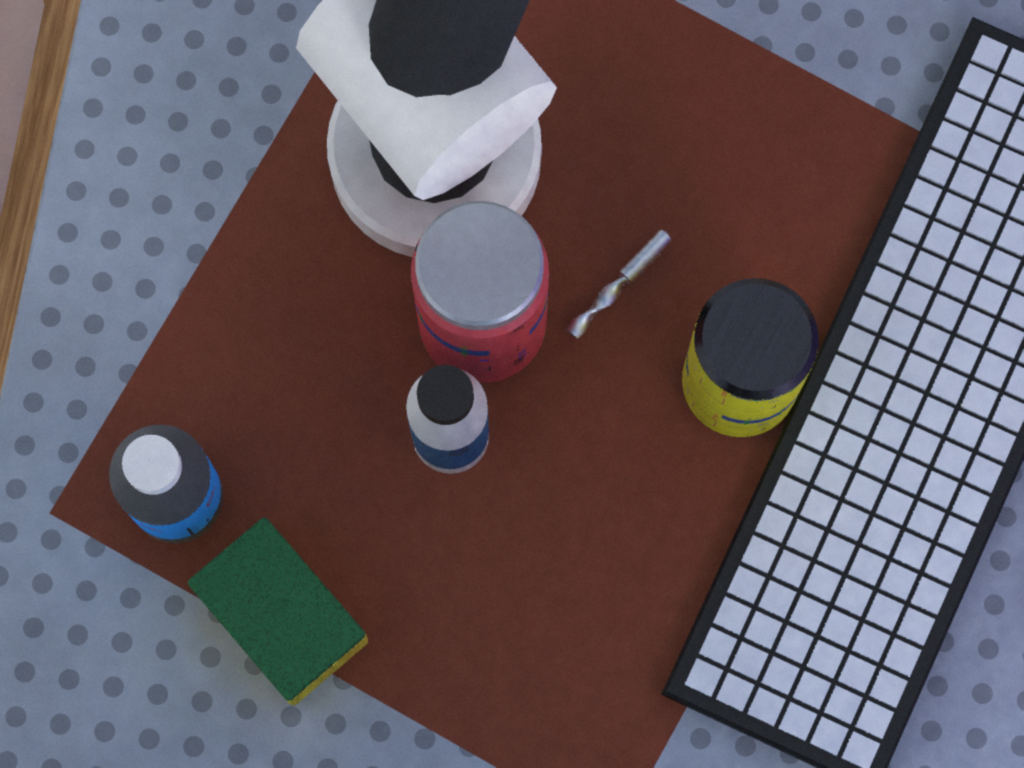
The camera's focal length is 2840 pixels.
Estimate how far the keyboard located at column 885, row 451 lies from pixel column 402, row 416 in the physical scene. Going straight from pixel column 402, row 416 to the keyboard located at column 885, row 451 covers 0.27 m.
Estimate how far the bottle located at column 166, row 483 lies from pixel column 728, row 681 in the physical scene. Going straight from pixel column 728, row 681 to the bottle located at column 166, row 483 covers 0.33 m.
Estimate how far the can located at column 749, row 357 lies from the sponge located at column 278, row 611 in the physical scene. Going straight from the sponge located at column 278, row 611 to the can located at column 749, row 357 covers 0.29 m.
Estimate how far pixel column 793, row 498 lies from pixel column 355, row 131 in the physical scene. Going straight from pixel column 355, row 131 to pixel column 793, row 498 covers 0.32 m.
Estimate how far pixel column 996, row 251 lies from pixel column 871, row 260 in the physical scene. Going straight from pixel column 871, row 260 to pixel column 996, row 251 covers 0.07 m.
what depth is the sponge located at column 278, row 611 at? From the viewpoint of this photo, the sponge located at column 278, row 611 is 1.56 m away.
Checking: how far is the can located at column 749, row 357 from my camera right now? The can located at column 749, row 357 is at a depth of 1.50 m.
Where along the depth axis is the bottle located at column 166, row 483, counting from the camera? The distance from the camera to the bottle located at column 166, row 483 comes out to 1.50 m.
